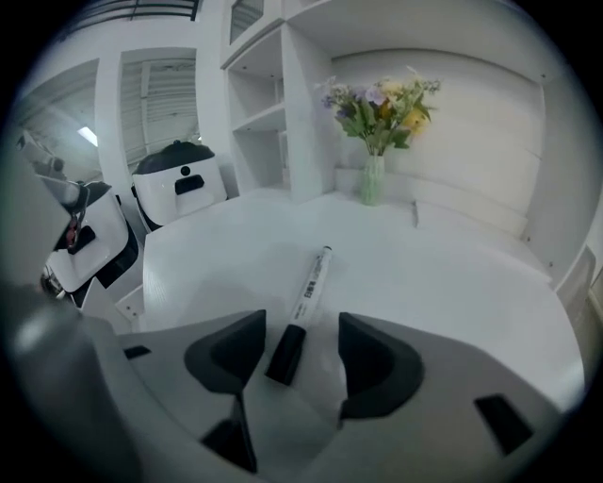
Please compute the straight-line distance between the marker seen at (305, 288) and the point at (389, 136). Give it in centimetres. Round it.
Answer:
Somewhere around 36 cm.
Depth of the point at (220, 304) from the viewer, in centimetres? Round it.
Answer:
It's roughly 13 cm from the lens.
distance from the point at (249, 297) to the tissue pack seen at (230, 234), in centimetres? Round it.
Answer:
I can't answer that: there isn't a tissue pack in the photo.
